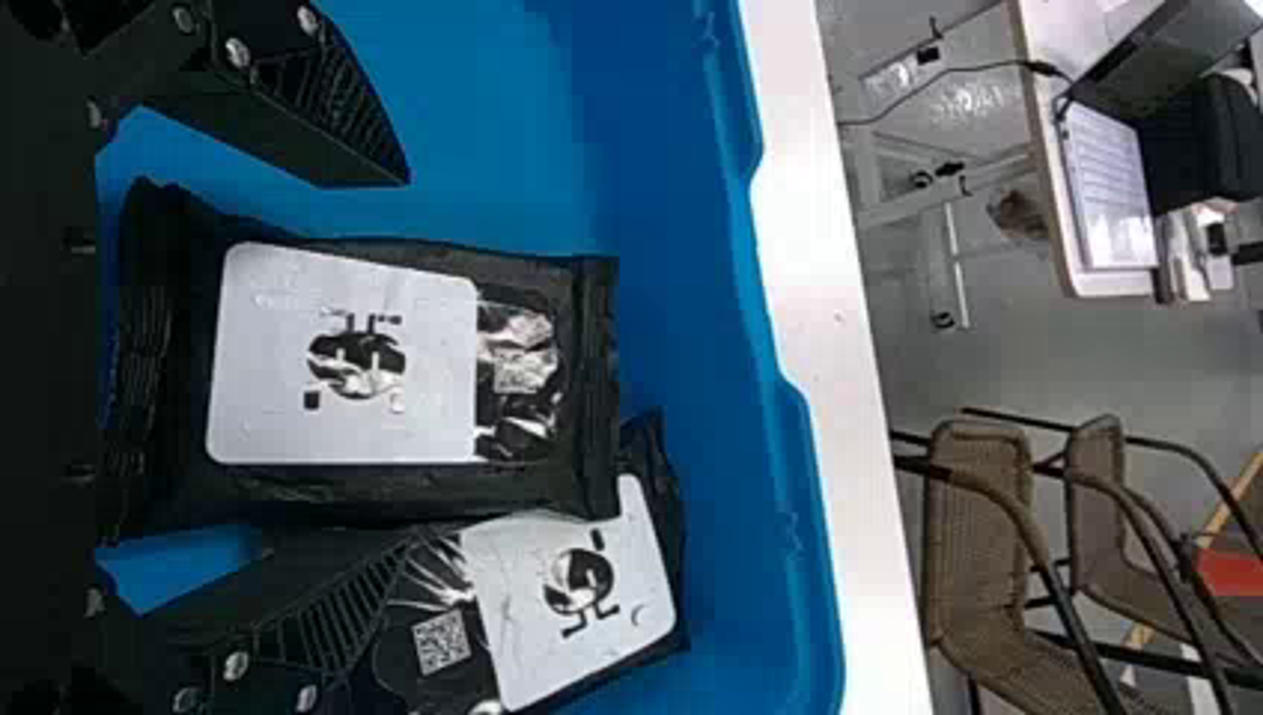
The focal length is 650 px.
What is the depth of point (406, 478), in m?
0.178
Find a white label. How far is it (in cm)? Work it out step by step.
Position in the image: (344, 388)
Edge pixels: (341, 257), (341, 460)
Apparent size = 460 - 257 = 203 px
Physical size ~ 5.5 cm
Depth = focal length * physical size / apparent size = 650 * 5.5 / 203 = 17.6 cm
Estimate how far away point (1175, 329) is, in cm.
429.8
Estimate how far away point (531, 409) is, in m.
0.201
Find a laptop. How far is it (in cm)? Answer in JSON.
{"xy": [1195, 31], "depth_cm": 88.4}
